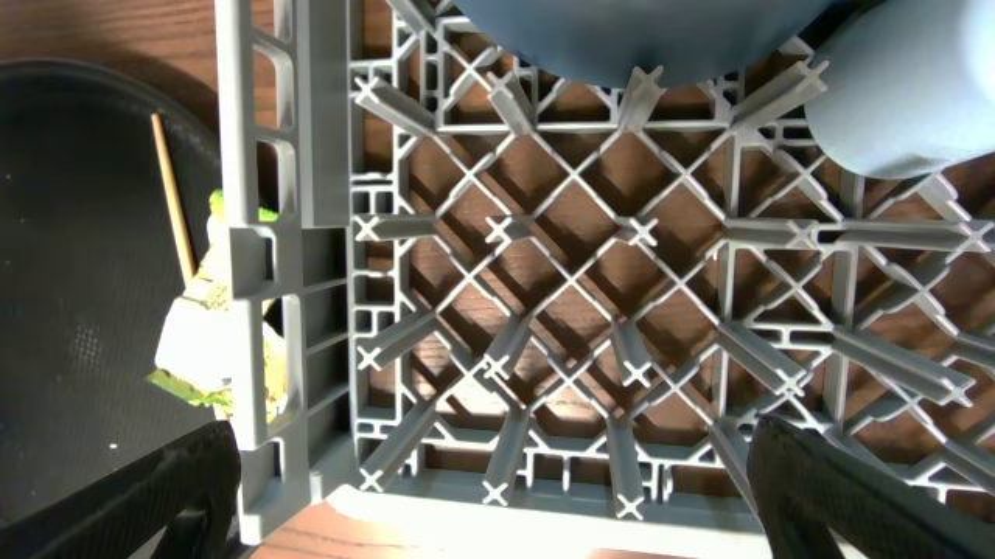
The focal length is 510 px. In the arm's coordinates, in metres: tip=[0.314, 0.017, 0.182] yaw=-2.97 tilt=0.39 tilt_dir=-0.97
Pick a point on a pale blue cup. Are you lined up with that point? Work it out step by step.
Pale blue cup: at (900, 107)
Going straight down, the gripper lands at: (552, 312)
Error right in the image: about 0.126 m
Error up in the image: about 0.089 m
Image right, in the arm's axes = (cos(yaw), sin(yaw)) = (cos(-2.97), sin(-2.97)) = (-0.985, -0.171)
Image up, in the arm's axes = (-sin(yaw), cos(yaw)) = (0.171, -0.985)
Move = error right * image right + error up * image up = 0.126 * (-0.985, -0.171) + 0.089 * (0.171, -0.985) = (-0.109, -0.109) m
Target = tip + move = (0.314, 0.017) + (-0.109, -0.109) = (0.205, -0.092) m
Length of the move = sqrt((-0.109)^2 + (-0.109)^2) = 0.154 m
Lined up (within 0.02 m)? 0.154 >= 0.02, so no
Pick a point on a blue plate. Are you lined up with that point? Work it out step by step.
Blue plate: at (653, 31)
Going straight down, the gripper lands at: (552, 312)
Error right in the image: about 0.039 m
Error up in the image: about 0.116 m
Image right, in the arm's axes = (cos(yaw), sin(yaw)) = (cos(-2.97), sin(-2.97)) = (-0.985, -0.171)
Image up, in the arm's axes = (-sin(yaw), cos(yaw)) = (0.171, -0.985)
Move = error right * image right + error up * image up = 0.039 * (-0.985, -0.171) + 0.116 * (0.171, -0.985) = (-0.019, -0.121) m
Target = tip + move = (0.314, 0.017) + (-0.019, -0.121) = (0.295, -0.104) m
Length of the move = sqrt((-0.019)^2 + (-0.121)^2) = 0.122 m
Lined up (within 0.02 m)? 0.122 >= 0.02, so no
